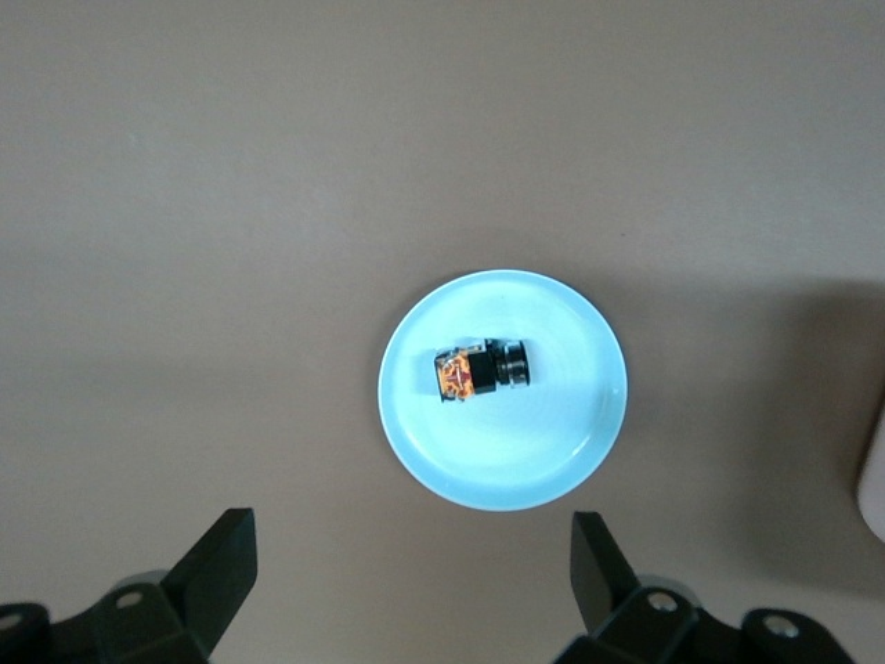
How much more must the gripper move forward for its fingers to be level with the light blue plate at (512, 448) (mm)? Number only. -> 258
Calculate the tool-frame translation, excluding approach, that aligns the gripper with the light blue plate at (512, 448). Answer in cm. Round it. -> 6 to the right; 5 down
